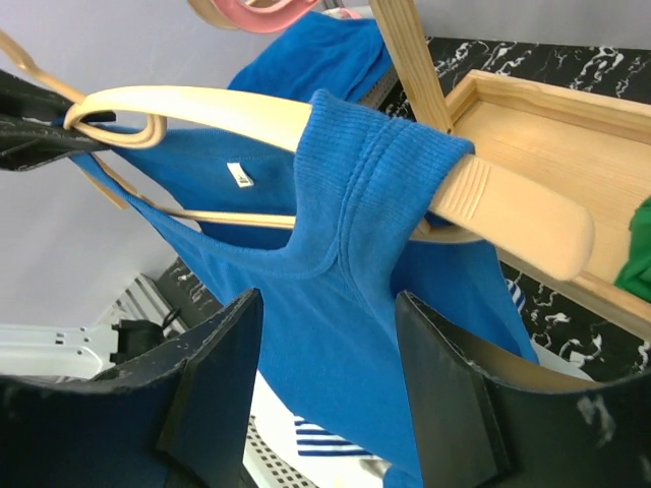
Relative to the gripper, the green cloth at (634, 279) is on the right.
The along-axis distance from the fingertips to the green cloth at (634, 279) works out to 14.3 cm.
